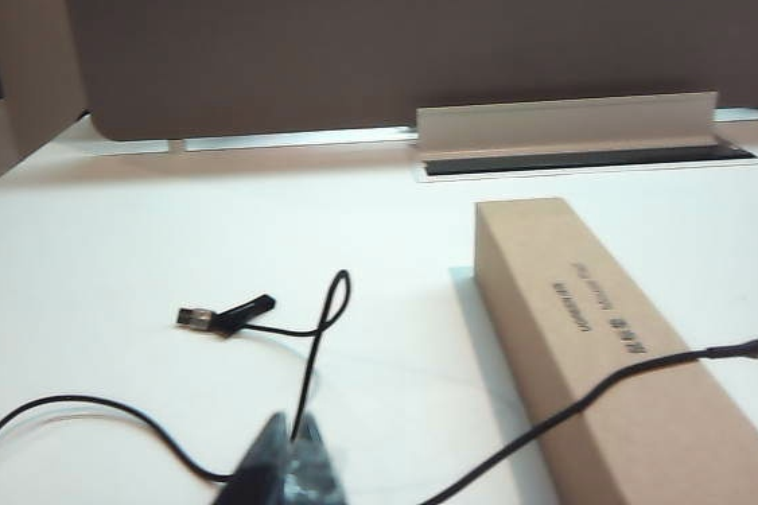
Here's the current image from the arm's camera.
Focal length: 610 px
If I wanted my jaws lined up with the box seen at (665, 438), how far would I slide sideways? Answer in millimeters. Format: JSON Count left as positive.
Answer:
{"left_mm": -132}
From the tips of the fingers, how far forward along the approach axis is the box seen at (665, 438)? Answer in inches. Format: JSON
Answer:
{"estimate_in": 3.9}
